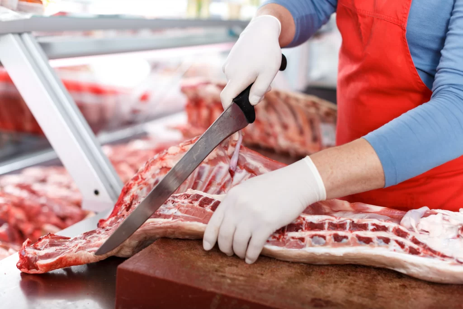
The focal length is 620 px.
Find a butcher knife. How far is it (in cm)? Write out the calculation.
Pixel: (186, 166)
Endpoints: (100, 254), (285, 57)
Size in the image = √((285 - 100)² + (254 - 57)²) = 270 px
Physical size ≈ 40.6 cm
Distance = focal length × physical size / size in the image = 620 × 40.6 / 270 = 93.2 cm
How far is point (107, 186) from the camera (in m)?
1.174
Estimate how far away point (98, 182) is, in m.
1.163
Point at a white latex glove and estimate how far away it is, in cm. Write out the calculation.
Pixel: (263, 208)
Endpoints: (205, 249), (317, 170)
Size in the image = √((317 - 205)² + (249 - 170)²) = 137 px
Physical size ≈ 20.2 cm
Distance = focal length × physical size / size in the image = 620 × 20.2 / 137 = 91.4 cm
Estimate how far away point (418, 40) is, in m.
1.075
